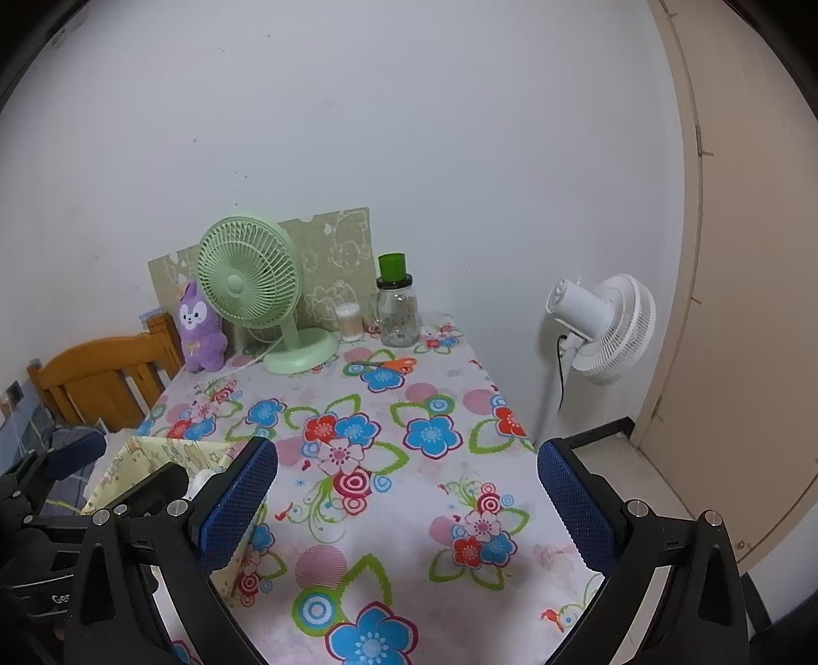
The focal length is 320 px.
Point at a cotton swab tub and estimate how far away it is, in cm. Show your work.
Location: (349, 323)
Opposite edges: (346, 303), (353, 341)
Size in pixels = √((353 - 346)² + (341 - 303)²) = 39 px
Physical size ≈ 8.7 cm
Distance = focal length · physical size / size in pixels = 320 · 8.7 / 39 = 71.4 cm
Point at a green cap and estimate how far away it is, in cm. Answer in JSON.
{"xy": [392, 268], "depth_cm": 58.0}
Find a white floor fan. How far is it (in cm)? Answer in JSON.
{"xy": [604, 328], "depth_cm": 63.5}
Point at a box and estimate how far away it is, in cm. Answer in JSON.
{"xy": [168, 453], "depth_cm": 30.3}
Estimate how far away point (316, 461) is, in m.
0.396
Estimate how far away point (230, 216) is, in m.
0.422
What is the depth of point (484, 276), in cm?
75.6
